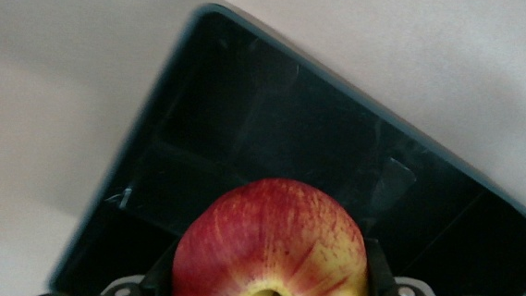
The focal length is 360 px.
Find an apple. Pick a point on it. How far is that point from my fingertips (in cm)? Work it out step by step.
Where the fingertips would meet: at (276, 264), depth ≈ 16.4 cm
Apple: at (270, 265), depth ≈ 11.7 cm
Forward = object depth − fingertip depth = 11.7 − 16.4 = -4.7 cm
Right of the fingertips ≈ 0.1 cm
Down from the fingertips ≈ -1.7 cm
Distance = √(forward² + right² + down²) = √((-4.7)² + 0.1² + (-1.7)²) = 5.0 cm
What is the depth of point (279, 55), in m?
0.295
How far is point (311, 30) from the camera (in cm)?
28.9
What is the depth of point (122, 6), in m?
0.274
